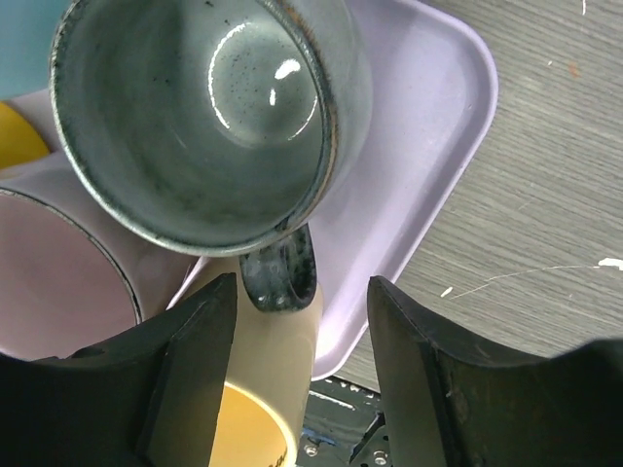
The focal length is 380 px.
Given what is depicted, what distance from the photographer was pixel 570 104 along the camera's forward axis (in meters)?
0.16

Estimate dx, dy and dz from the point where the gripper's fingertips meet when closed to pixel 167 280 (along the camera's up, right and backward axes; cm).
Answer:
(0.0, -5.7, -1.4)

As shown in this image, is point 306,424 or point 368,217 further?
point 306,424

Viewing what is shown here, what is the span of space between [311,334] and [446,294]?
0.09 meters

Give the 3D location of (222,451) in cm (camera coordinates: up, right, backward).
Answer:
(-10.0, -3.9, -17.8)

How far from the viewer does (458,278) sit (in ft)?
0.70

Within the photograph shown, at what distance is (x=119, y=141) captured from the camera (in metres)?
0.13

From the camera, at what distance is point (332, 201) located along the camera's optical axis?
20.0cm

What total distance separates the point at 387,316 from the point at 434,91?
10.9cm

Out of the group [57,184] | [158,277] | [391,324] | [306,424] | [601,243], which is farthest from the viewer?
[306,424]

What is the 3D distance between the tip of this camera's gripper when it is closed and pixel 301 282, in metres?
0.008

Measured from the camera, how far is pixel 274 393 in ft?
0.48

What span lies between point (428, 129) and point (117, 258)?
5.56 inches

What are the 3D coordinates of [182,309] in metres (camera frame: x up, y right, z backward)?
(-0.020, -0.034, -0.104)

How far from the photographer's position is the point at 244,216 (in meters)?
0.14

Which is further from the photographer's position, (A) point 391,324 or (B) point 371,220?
(B) point 371,220

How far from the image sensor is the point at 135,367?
0.06 metres

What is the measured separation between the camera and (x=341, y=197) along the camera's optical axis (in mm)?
198

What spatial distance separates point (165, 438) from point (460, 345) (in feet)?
0.21

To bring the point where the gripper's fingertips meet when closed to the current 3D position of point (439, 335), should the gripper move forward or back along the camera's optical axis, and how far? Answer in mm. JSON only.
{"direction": "back", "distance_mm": 64}

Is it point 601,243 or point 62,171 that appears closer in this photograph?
point 62,171

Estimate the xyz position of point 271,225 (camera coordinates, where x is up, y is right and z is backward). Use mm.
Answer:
(4, -11, -119)

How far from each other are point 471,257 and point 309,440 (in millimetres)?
195

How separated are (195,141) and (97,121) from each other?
0.145 ft

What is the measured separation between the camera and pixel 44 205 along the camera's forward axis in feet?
0.40

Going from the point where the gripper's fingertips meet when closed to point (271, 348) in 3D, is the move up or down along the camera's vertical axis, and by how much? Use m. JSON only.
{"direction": "down", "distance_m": 0.027}

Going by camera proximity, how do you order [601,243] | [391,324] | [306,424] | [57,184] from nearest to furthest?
[391,324], [57,184], [601,243], [306,424]
